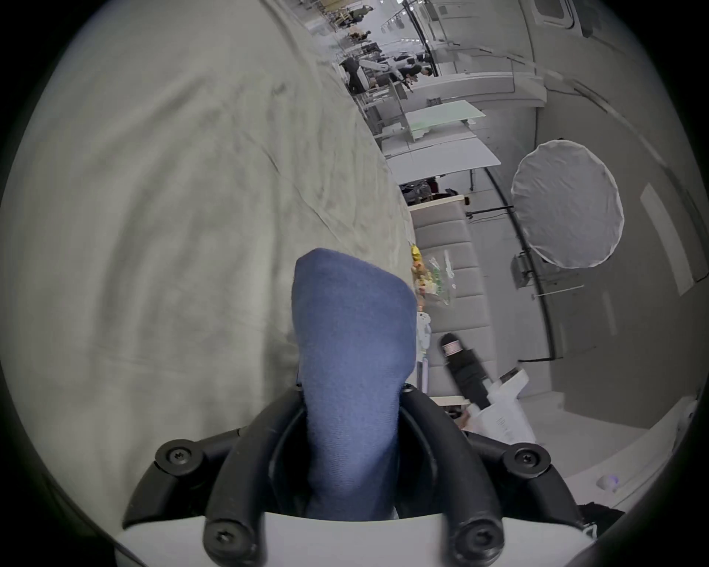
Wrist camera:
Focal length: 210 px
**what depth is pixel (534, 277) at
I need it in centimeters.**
500.3 centimeters

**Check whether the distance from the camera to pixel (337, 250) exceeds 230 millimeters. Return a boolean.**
True

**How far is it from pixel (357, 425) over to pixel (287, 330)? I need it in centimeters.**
14.9 centimeters

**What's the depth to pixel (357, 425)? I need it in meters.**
0.072 meters

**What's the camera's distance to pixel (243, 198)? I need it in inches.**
6.7 inches

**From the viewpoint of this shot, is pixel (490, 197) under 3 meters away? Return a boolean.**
False

